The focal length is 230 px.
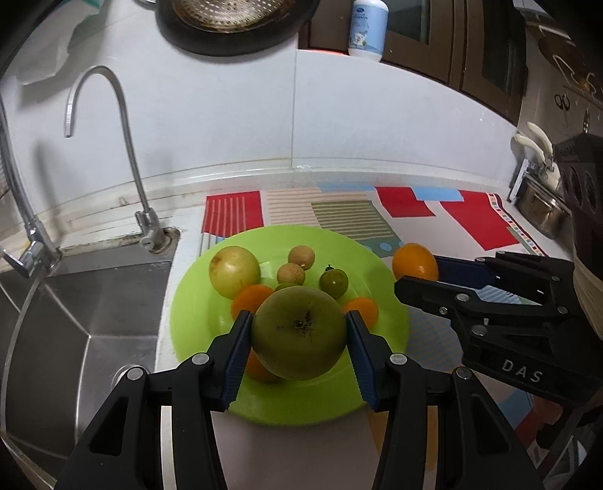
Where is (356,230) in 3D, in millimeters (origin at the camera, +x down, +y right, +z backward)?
(-37, 82, -321)

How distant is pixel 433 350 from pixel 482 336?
0.479 feet

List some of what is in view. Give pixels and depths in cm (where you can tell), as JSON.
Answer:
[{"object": "green apple", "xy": [299, 333], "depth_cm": 9.8}, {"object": "small green tomato", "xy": [334, 282], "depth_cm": 21.6}, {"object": "steel container", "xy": [539, 210]}, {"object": "yellow-green apple", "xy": [234, 271], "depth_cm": 19.3}, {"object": "lime-green plate", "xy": [196, 316], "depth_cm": 19.0}, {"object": "steel sink", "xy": [75, 320]}]

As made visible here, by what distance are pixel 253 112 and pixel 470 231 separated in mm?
433

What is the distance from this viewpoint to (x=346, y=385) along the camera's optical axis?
0.15 m

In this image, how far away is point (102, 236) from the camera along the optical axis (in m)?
0.30

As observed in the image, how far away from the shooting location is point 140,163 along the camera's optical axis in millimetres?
298

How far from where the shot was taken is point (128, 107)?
227mm

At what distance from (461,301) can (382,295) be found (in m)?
0.13

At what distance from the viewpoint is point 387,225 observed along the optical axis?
1.104ft

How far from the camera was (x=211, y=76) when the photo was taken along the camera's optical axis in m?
0.24

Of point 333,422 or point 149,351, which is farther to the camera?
point 149,351

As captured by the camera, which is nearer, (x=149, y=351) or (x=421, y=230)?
(x=149, y=351)

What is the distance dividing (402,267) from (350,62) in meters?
0.33

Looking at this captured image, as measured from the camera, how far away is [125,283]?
25.5 centimetres

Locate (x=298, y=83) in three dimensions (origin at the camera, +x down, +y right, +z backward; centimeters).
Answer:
(-25.9, -0.1, -27.8)

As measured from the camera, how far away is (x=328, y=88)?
289mm

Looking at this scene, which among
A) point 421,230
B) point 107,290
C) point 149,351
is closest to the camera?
point 149,351
